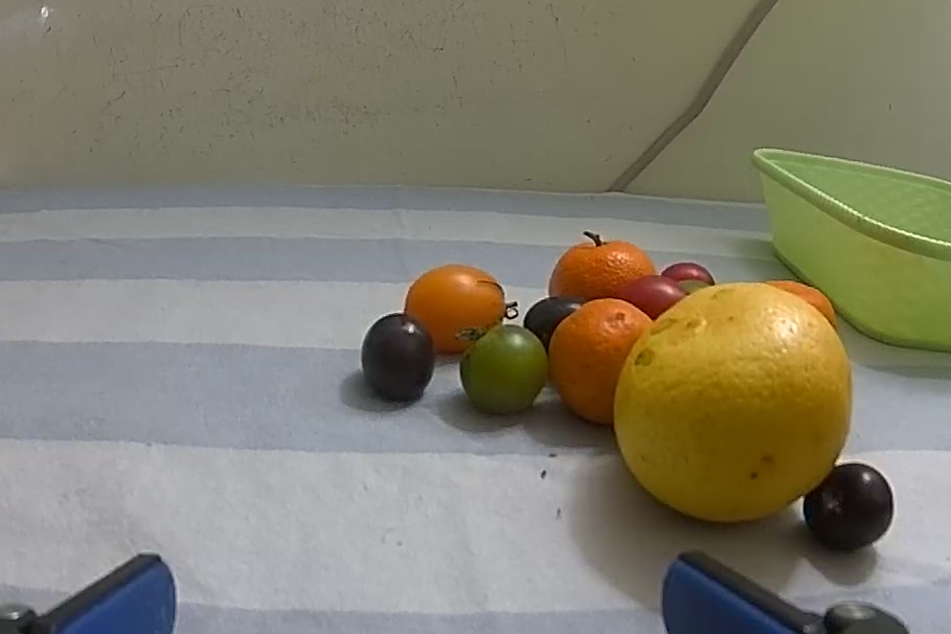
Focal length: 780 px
Suppose the photo fades out column by column, beginning on the right. Is the light green basket seen at (919, 259) gone before the middle of the picture?
yes
If you cut the picture in two and binned the half without the part of the light green basket seen at (919, 259), which half, left or right, did you bin?
left
